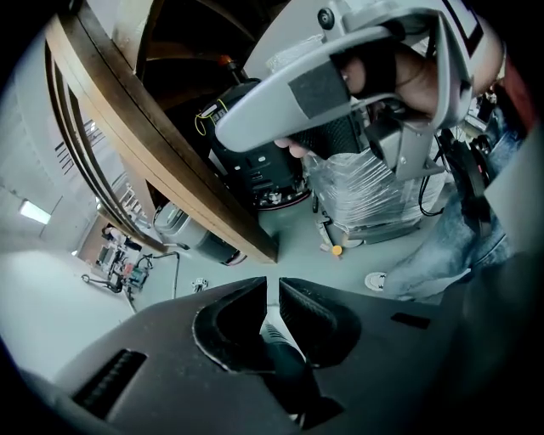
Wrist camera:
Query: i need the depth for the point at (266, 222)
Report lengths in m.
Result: 1.423m
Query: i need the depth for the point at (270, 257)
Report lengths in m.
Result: 1.032m
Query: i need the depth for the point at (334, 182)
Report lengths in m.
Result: 0.512m
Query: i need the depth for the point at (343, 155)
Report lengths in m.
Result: 0.385m
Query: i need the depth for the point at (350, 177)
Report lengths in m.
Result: 0.444m
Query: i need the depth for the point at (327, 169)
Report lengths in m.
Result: 0.495m
